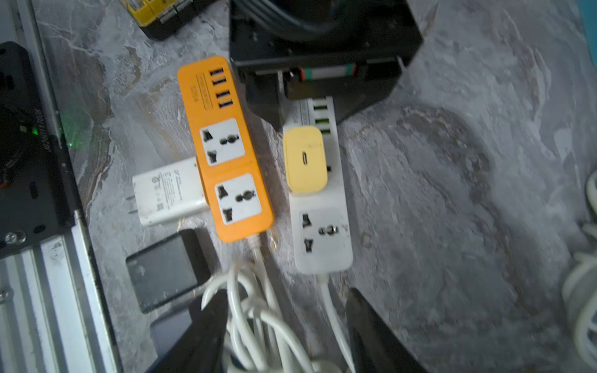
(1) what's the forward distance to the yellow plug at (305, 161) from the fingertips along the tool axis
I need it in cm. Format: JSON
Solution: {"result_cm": 7.3}
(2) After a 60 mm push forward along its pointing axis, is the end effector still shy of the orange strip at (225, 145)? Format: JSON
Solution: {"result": true}
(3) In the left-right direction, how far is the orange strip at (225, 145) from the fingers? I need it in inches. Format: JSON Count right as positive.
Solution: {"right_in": -2.4}
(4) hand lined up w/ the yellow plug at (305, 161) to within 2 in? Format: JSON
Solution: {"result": true}
